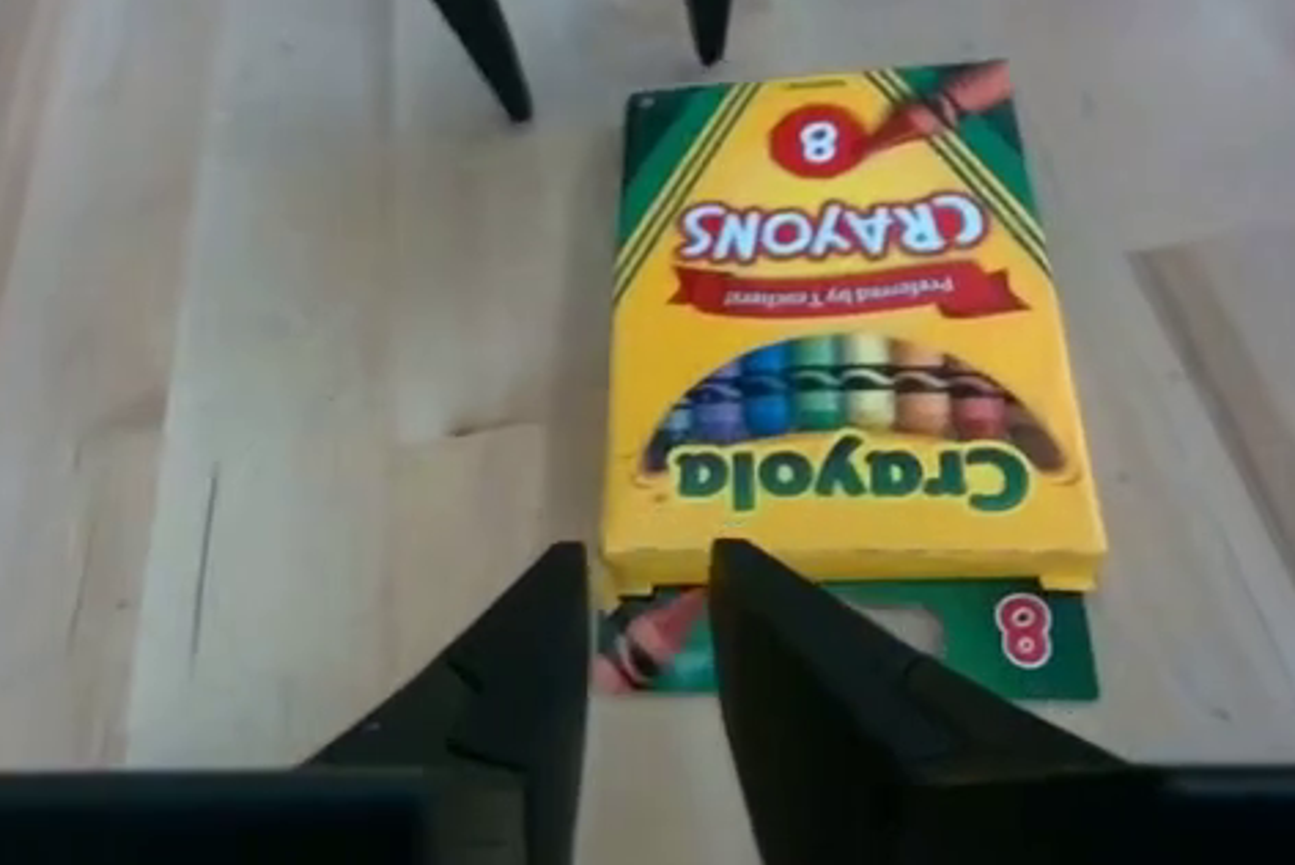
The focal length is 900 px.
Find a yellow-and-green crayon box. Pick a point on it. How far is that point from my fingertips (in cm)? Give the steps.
Where the fingertips would meet: at (669, 595), depth: about 10.9 cm
Yellow-and-green crayon box: at (846, 413), depth: about 13.3 cm
Ahead = object depth - fingertip depth = 13.3 - 10.9 = 2.4 cm
Right of the fingertips: about 2.9 cm
Down from the fingertips: about -2.3 cm
Total distance = sqrt(ahead^2 + right^2 + down^2) = sqrt(2.4^2 + 2.9^2 + (-2.3)^2) = 4.4 cm
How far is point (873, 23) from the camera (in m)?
0.189
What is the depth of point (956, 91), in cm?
15.9
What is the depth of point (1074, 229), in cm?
15.7
